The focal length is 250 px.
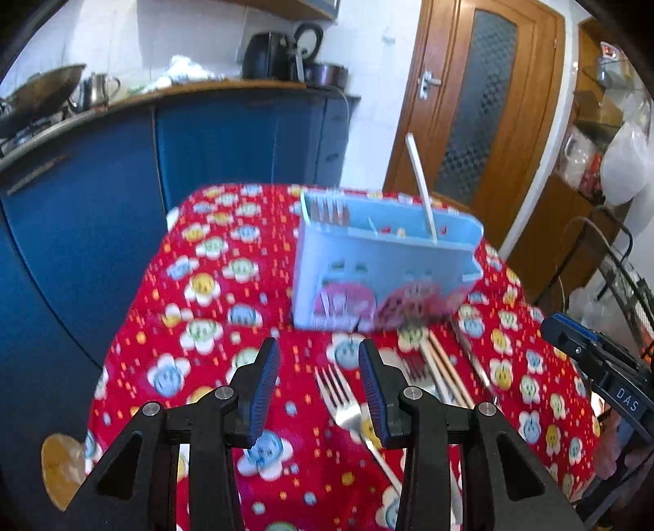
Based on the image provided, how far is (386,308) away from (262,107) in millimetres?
764

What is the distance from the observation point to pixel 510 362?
0.726 feet

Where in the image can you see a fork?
(339, 392)

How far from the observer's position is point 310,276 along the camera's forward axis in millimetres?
195

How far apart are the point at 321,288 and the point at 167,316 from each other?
16.2cm

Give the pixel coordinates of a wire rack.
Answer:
(629, 286)

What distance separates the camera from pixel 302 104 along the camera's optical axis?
2.716 ft

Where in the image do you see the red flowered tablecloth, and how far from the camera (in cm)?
(196,286), 25.1 cm

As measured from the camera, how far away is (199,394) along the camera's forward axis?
0.169 metres

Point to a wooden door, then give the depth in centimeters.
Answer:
[483,102], 89.4 centimeters

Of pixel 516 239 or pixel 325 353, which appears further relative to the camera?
pixel 516 239

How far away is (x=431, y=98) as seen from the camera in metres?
1.018

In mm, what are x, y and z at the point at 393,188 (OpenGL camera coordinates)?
(447, 565, -1443)

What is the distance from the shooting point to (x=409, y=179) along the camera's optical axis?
137.0cm

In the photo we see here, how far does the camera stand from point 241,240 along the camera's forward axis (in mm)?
321

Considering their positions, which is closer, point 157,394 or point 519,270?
point 157,394

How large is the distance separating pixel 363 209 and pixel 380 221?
0.022 m

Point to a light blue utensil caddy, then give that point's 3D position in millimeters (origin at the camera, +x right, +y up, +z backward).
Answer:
(384, 261), at (46, 14, -183)

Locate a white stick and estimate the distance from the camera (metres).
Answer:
(419, 179), 0.217 metres

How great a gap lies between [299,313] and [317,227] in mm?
93

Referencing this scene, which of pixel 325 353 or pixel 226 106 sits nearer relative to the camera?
pixel 325 353

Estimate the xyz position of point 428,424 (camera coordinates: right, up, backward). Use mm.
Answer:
(32, -43, -61)

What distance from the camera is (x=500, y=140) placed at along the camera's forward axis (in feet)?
3.200
